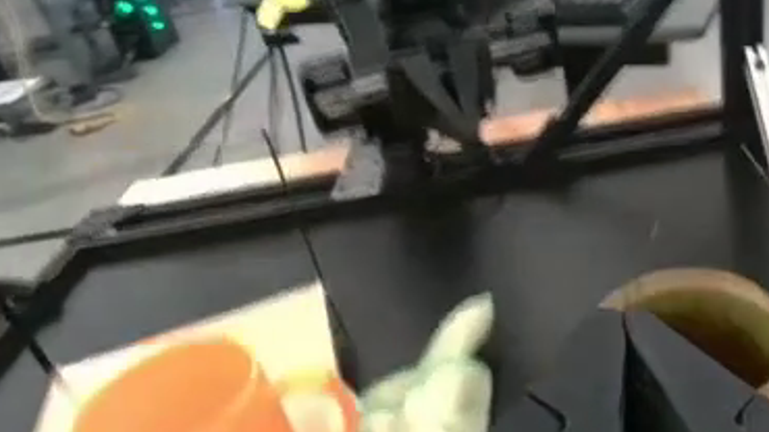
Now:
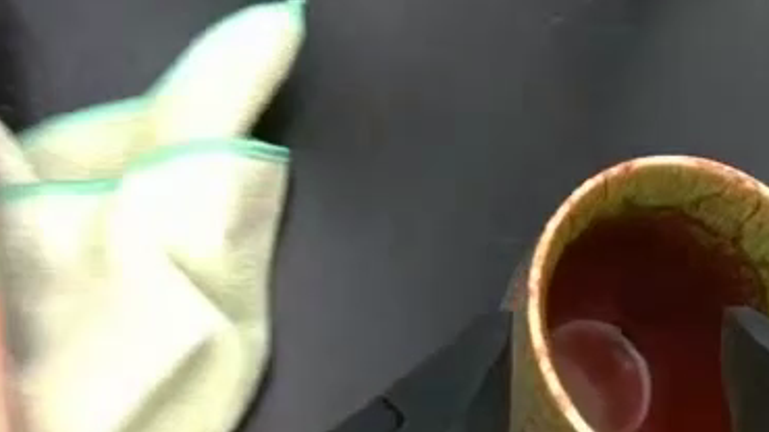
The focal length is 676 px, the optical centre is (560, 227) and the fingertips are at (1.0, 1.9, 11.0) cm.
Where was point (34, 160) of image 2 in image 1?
[366, 401]
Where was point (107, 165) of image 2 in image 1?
[399, 394]
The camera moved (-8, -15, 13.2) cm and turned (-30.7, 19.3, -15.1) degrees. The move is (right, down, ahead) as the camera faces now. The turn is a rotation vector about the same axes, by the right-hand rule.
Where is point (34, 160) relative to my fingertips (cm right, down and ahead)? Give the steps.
Same point in image 1: (366, 401)
Lens distortion: small
Corrected for the turn = (366, 401) rotated by (30.7, -19.3, 15.1) degrees = (71, -79)
Disparity in y = -79 - 160 = -239 px
Pixels from centre = -79 - 227 = -306 px
Depth = (focal length * move down - pixels from centre * move ahead) / disparity = (676 * (-15) - (-306) * 13.2) / (-239) = (-10140 - (-4039.2)) / (-239) = -6100.8 / (-239) = 25.5 cm
Right of the camera ~ -20.1 cm
Down from the camera ~ -2.5 cm
From the fingertips = (right, down, depth) - fingertips = (-20.1, -2.5, 25.5) - (1.0, 1.9, 11.0) = (-21.1, -4.4, 14.5) cm
Would closing now pinch that exact spot? no
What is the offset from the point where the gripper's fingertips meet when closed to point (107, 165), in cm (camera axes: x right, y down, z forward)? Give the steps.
Same point in image 1: (399, 394)
Lens distortion: small
Corrected for the turn = (399, 394) rotated by (30.7, -19.3, 15.1) degrees = (118, -75)
Disparity in y = -75 - 165 = -240 px
Pixels from centre = -75 - 227 = -302 px
Depth = (focal length * move down - pixels from centre * move ahead) / disparity = (676 * (-15) - (-302) * 13.2) / (-240) = (-10140 - (-3986.4)) / (-240) = -6153.6 / (-240) = 25.6 cm
Right of the camera ~ -17.4 cm
Down from the camera ~ -2.4 cm
From the fingertips = (right, down, depth) - fingertips = (-17.4, -2.4, 25.6) - (1.0, 1.9, 11.0) = (-18.4, -4.3, 14.6) cm
Would closing now pinch that exact spot? no
